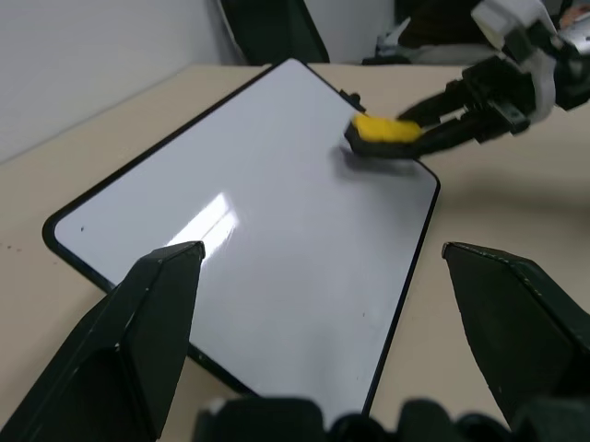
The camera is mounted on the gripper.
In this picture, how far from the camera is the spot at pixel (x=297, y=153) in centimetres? 29.1cm
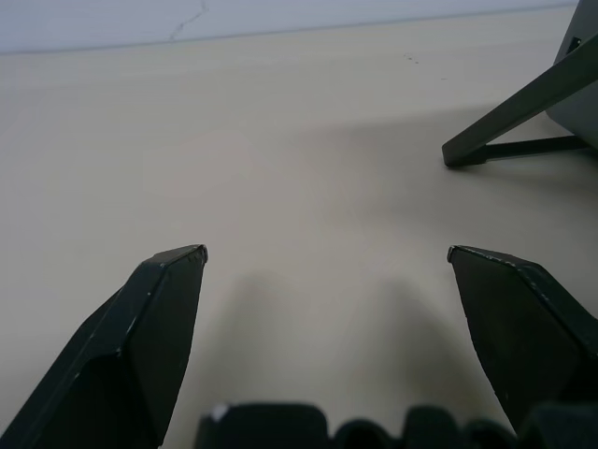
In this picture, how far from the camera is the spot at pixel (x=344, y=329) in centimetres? 11.3cm
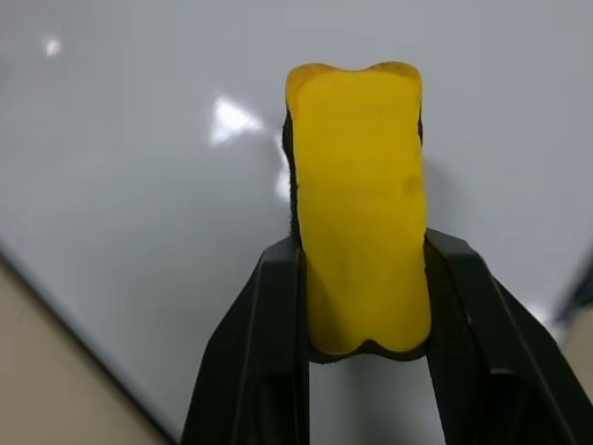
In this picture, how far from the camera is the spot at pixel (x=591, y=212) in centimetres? 12.3cm
